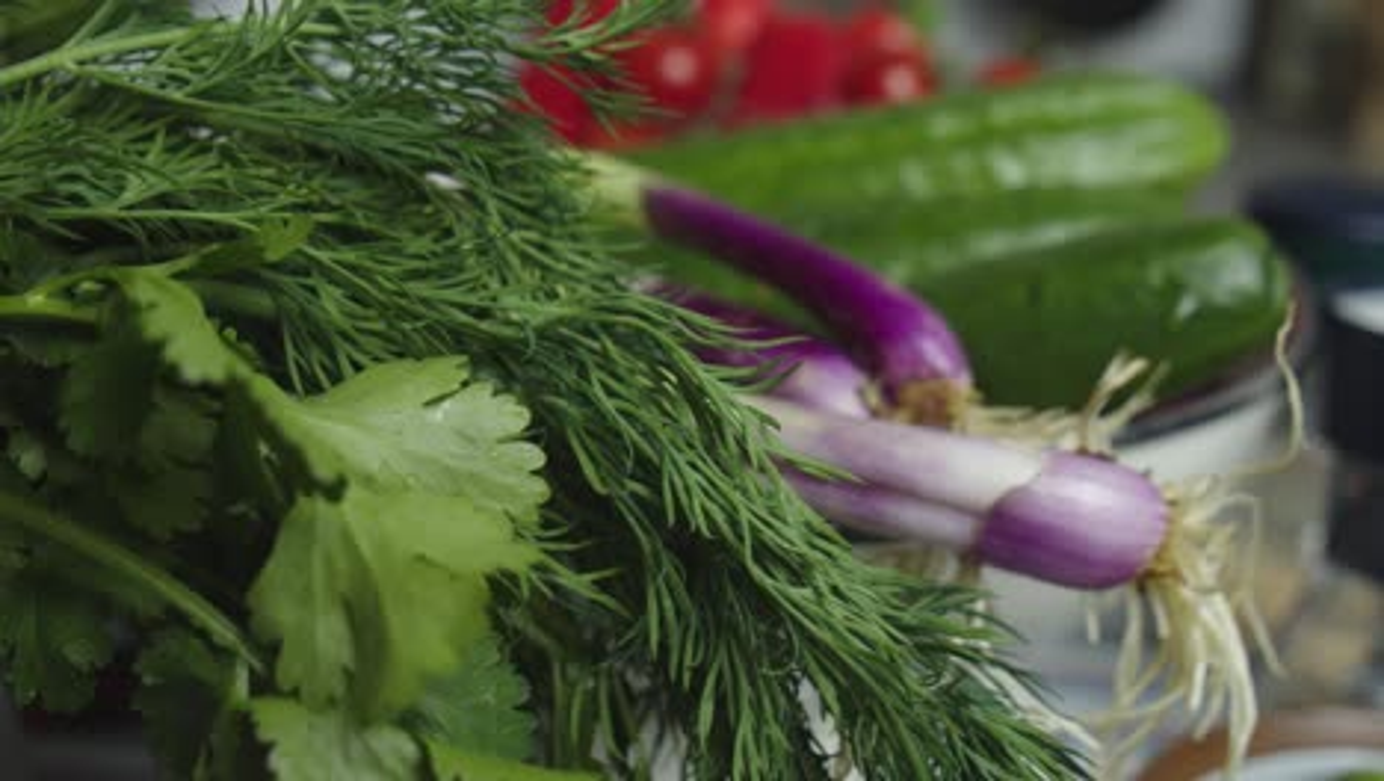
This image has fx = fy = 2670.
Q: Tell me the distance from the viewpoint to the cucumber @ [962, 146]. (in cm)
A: Its depth is about 62.1cm.
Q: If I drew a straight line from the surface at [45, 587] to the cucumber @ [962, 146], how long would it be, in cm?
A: Somewhere around 30.5cm.
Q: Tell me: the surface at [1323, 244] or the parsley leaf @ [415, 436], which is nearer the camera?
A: I'd say the parsley leaf @ [415, 436].
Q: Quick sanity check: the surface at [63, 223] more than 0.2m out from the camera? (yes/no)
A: Yes.
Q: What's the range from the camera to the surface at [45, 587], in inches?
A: Roughly 14.6in.
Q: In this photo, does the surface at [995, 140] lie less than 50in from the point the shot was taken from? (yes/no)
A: Yes.
